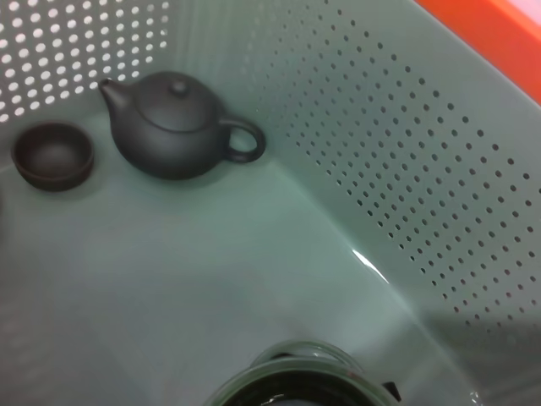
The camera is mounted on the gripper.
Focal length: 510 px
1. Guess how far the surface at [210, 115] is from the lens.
Around 33.2 cm.
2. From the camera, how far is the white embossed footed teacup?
No white embossed footed teacup in this image.
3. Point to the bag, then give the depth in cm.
Not in view.
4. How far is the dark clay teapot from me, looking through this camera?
Around 31.9 cm.
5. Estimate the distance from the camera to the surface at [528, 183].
Around 24.7 cm.
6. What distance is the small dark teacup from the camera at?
Around 32.6 cm.
